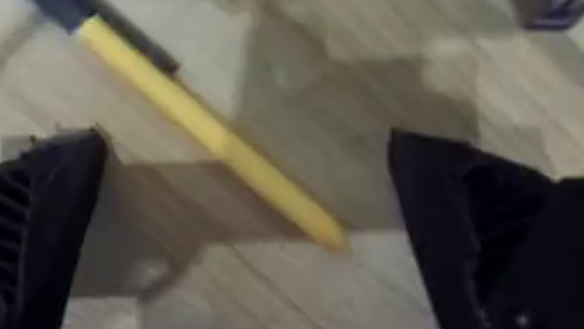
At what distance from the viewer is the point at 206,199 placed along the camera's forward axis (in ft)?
0.699

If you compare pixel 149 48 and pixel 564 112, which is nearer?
pixel 149 48

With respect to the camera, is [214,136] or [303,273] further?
[303,273]

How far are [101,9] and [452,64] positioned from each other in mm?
116

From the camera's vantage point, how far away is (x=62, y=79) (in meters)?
0.198

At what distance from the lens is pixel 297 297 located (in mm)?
225

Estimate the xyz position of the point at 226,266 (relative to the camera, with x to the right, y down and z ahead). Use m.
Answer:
(-0.023, 0.035, 0.220)

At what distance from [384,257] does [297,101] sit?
0.063 meters

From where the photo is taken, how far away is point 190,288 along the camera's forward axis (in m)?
0.220

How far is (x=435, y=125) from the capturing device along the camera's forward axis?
21.5 centimetres

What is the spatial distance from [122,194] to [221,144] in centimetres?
3.9

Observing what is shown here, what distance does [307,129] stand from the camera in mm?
210

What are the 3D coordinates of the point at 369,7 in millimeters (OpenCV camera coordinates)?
(25, -51, 202)

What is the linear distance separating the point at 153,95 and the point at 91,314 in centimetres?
8.2

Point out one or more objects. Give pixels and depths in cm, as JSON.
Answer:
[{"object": "yellow-barrelled pen", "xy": [175, 100], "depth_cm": 19.7}]

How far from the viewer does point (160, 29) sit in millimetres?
197

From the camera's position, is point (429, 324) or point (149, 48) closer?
point (149, 48)

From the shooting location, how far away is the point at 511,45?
210 mm
